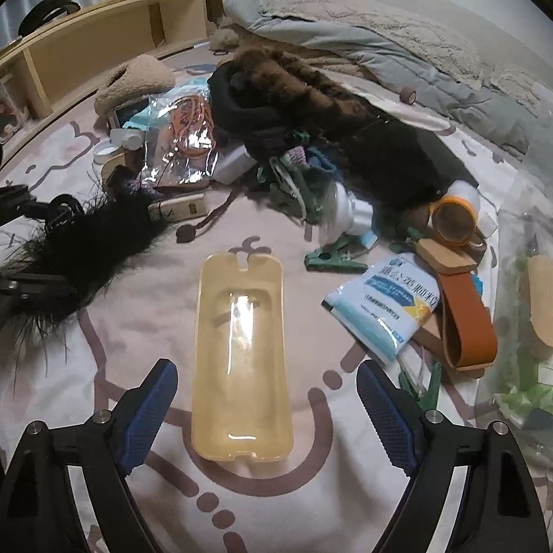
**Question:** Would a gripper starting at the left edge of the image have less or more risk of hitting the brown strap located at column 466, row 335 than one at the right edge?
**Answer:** less

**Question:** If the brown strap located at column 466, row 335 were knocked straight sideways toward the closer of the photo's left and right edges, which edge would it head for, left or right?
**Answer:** right

